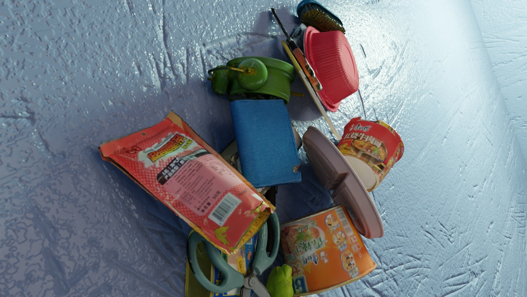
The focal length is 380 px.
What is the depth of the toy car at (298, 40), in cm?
80.6
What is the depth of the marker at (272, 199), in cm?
64.5
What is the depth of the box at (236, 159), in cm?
63.2
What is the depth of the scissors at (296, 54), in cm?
71.5
